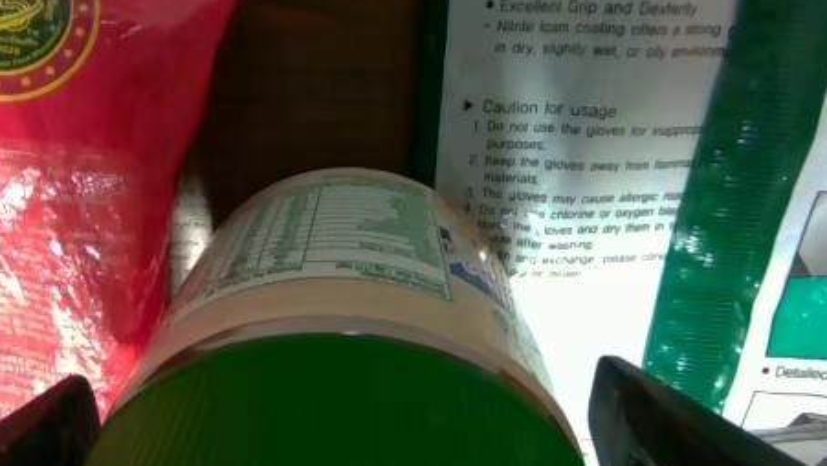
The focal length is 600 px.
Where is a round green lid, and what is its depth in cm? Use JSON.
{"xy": [308, 432], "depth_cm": 5.5}
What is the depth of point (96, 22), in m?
0.09
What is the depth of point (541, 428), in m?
0.06
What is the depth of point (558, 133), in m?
0.11
